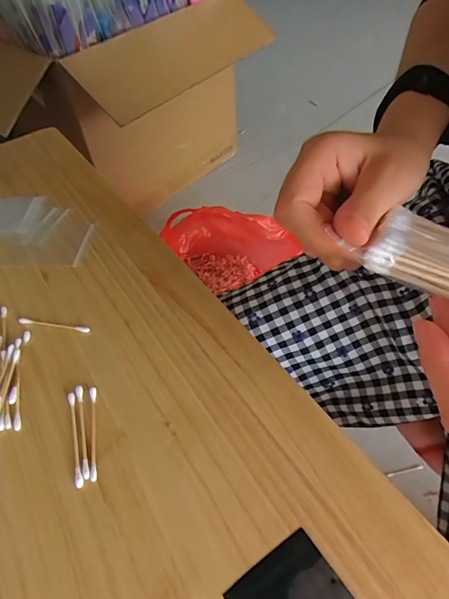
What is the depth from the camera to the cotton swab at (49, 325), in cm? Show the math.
Edges: (17, 320), (90, 331)
Real span across the line of sight ~ 6.8 cm
Apparent span = sqrt((90 - 17)**2 + (331 - 320)**2) = 74 px
Focal length ~ 390 px
Depth = focal length * real span / apparent span = 390 * 6.8 / 74 = 35.8 cm
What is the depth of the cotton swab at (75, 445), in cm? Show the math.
Edges: (71, 391), (79, 489)
Real span across the line of sight ~ 7.2 cm
Apparent span = sqrt((79 - 71)**2 + (489 - 391)**2) = 98 px
Depth = focal length * real span / apparent span = 390 * 7.2 / 98 = 28.7 cm
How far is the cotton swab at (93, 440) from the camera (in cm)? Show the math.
Edges: (92, 387), (92, 482)
Real span across the line of sight ~ 7.1 cm
Apparent span = 482 - 387 = 95 px
Depth = focal length * real span / apparent span = 390 * 7.1 / 95 = 29.1 cm
